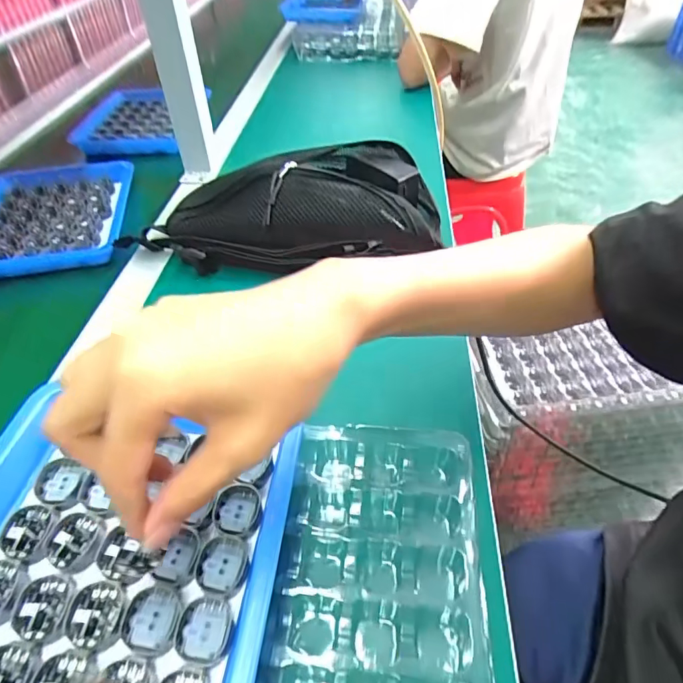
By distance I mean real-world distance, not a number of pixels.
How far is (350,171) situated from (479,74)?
0.626 metres

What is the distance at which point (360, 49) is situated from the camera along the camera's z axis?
928 millimetres

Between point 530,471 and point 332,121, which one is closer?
point 530,471

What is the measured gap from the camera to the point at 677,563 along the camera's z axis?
0.960 feet

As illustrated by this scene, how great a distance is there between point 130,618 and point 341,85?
83.1 centimetres

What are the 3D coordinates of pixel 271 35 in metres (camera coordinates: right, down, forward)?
(-0.150, -0.651, 1.002)

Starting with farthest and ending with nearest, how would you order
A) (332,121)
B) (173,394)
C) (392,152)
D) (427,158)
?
(427,158) → (332,121) → (392,152) → (173,394)

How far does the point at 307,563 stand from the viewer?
0.914ft

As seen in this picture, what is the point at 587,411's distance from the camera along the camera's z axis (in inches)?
21.53

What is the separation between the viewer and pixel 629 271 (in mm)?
277

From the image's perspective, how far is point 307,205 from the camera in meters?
0.473

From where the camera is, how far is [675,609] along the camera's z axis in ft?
0.923

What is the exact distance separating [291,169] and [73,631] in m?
0.413

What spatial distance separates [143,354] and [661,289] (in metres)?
0.266

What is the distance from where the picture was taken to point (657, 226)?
0.871ft

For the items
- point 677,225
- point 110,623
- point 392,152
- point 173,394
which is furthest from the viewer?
point 392,152

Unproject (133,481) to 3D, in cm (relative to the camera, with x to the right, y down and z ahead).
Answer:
(-8.2, 5.5, 18.6)

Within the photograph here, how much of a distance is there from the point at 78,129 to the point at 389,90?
1.643 ft

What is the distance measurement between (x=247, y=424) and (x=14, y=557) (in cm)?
16.7

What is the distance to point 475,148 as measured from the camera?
98.3 cm

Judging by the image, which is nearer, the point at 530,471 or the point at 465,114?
the point at 530,471

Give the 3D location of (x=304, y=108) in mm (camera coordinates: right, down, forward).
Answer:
(-65, -411, 831)
